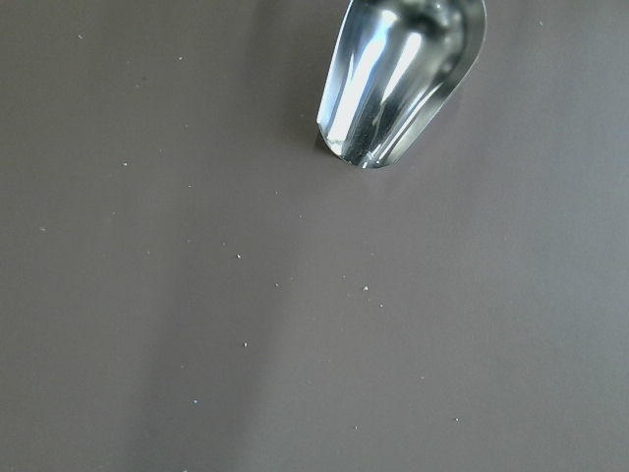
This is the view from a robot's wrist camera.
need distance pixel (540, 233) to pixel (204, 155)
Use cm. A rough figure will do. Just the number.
27
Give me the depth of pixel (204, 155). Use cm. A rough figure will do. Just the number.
36
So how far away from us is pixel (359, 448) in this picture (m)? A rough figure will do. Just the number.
0.35
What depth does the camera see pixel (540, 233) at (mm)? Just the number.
349
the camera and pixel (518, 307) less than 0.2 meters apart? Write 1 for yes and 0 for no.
0
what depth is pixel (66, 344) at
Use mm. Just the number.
364
